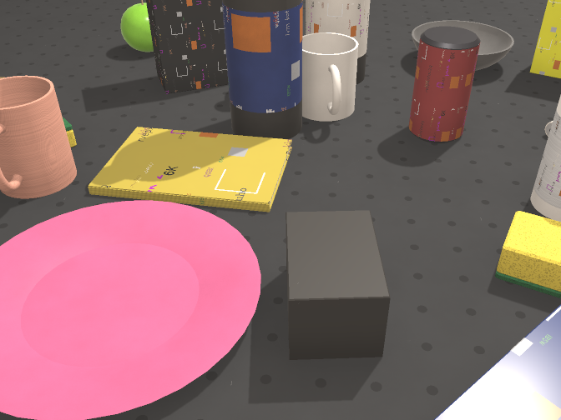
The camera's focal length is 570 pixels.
What's the distance to the mug at (328,76) from the camera position? (Unit: millimetres)
=> 692 mm
how far the box at (335,286) from the mug at (328,76)
(Unit: millimetres)
=> 367 mm
How far away from the viewer does the surface at (444,390) sit? (Unit: millimetres)
=> 399 mm
